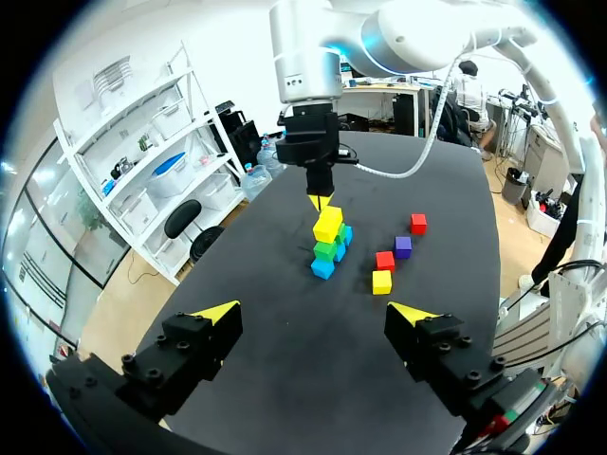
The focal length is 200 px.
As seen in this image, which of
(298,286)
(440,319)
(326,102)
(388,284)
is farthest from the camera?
(298,286)

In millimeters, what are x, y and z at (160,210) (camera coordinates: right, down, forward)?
(-1158, -160, 1197)

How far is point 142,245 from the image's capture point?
115.7 centimetres

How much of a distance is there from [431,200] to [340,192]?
0.24 metres

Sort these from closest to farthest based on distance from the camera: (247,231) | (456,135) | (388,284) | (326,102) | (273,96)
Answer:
1. (326,102)
2. (388,284)
3. (247,231)
4. (456,135)
5. (273,96)

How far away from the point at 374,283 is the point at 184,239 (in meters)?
1.60

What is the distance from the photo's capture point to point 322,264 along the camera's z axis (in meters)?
0.35

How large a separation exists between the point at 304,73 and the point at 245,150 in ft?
5.90

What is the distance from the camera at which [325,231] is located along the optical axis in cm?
32.7

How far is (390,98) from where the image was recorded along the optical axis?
7.839 ft

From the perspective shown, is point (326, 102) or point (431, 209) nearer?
point (326, 102)

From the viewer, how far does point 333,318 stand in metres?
0.31

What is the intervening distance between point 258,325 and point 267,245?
0.19 m

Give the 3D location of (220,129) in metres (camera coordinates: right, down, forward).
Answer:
(-0.765, -0.853, 1.377)

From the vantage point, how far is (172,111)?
0.98m

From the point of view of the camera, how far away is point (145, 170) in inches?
49.03

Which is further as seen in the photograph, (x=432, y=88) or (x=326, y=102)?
(x=432, y=88)

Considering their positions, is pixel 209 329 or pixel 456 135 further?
pixel 456 135

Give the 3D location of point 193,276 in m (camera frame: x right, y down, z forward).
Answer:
(-0.311, 0.116, 0.445)

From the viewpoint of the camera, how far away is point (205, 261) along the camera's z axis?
0.47 metres

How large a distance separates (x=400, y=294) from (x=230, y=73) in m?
2.61

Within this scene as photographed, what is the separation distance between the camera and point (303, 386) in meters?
0.24

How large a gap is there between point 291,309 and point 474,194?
1.777 ft
